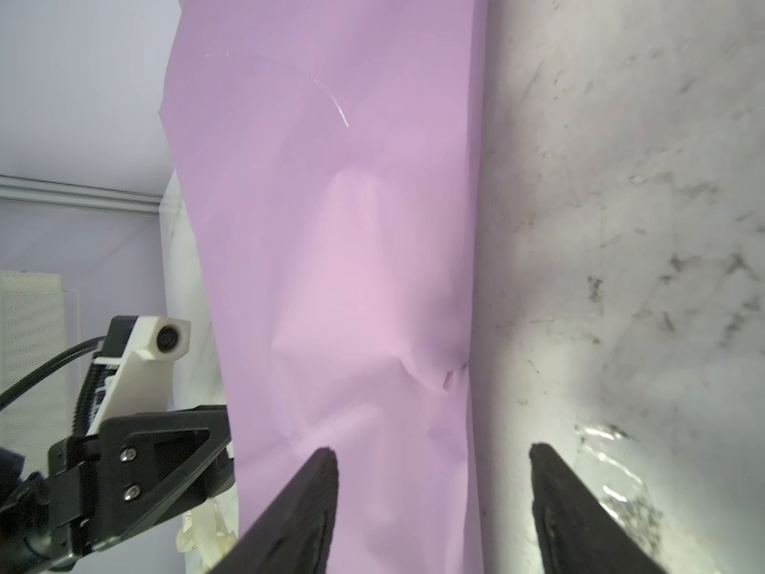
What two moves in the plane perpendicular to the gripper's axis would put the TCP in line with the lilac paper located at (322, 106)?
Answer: Left: 46 mm and up: 87 mm
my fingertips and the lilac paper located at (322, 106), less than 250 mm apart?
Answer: Yes
